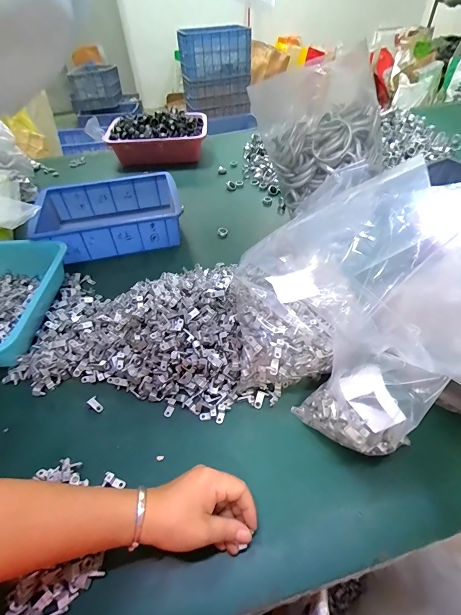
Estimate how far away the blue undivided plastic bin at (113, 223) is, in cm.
71.4
